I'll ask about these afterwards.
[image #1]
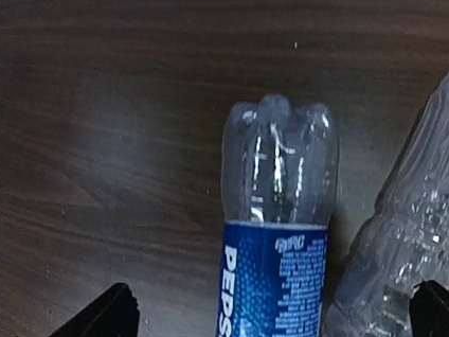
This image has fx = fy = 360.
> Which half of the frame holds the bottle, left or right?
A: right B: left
A: right
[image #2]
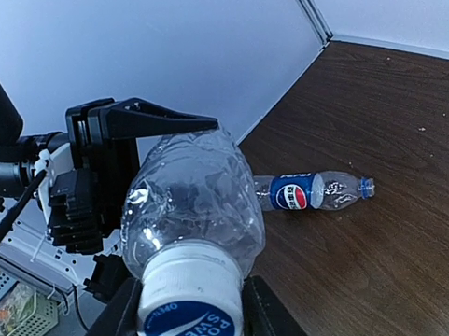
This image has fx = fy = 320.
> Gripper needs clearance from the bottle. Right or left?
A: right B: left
B: left
